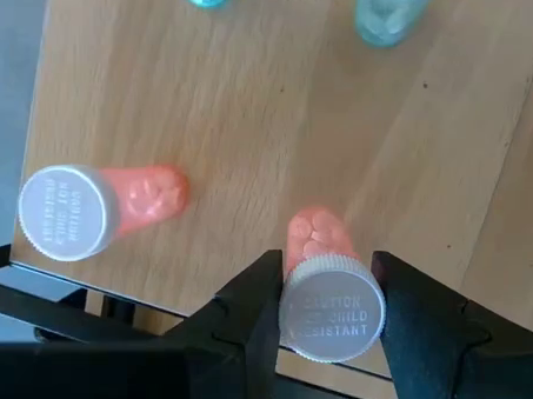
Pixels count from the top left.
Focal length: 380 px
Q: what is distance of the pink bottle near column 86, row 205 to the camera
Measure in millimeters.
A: 102 mm
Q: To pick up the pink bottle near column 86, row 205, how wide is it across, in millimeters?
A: 23 mm
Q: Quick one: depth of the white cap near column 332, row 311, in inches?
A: 3.5 in
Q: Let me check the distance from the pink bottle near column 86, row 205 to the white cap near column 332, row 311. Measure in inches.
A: 2.8 in
